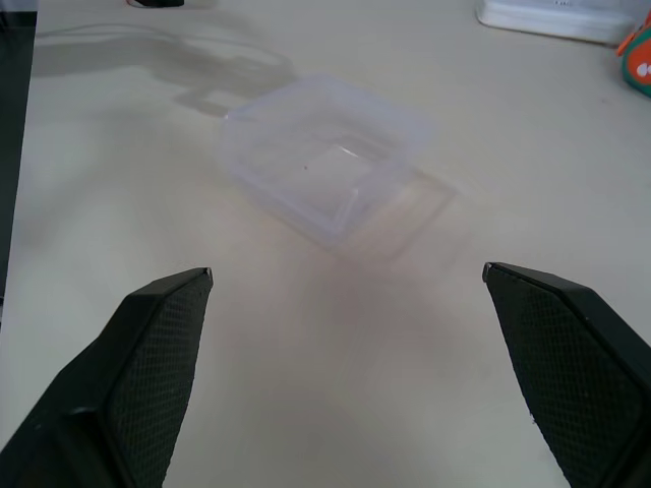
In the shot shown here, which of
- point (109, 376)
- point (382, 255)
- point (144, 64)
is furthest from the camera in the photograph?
point (144, 64)

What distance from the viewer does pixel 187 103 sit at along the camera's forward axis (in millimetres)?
350

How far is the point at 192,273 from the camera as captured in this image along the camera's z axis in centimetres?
9.4

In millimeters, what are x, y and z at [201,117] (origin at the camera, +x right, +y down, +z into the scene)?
(-97, -103, 336)

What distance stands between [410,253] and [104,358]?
21.2cm

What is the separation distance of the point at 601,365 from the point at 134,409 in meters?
0.073

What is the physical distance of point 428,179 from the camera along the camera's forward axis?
30.9 cm

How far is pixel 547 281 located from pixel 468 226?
0.685ft

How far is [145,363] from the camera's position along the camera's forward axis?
65 millimetres

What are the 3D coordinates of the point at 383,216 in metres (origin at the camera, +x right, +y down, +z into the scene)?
(0.045, -0.017, 0.274)

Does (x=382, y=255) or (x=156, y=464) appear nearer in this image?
(x=156, y=464)

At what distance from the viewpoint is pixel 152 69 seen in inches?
15.13

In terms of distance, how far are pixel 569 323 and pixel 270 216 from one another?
0.684ft

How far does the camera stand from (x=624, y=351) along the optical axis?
0.200 ft

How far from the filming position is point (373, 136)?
339 mm

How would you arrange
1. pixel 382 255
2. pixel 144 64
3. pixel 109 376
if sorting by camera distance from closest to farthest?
pixel 109 376
pixel 382 255
pixel 144 64

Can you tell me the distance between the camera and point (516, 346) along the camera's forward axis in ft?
0.291

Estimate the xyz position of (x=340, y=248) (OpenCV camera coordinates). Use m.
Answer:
(0.014, 0.005, 0.249)

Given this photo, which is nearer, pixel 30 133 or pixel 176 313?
pixel 176 313

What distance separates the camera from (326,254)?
24.5cm

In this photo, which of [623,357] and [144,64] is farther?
[144,64]

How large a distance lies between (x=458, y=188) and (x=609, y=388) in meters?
0.260
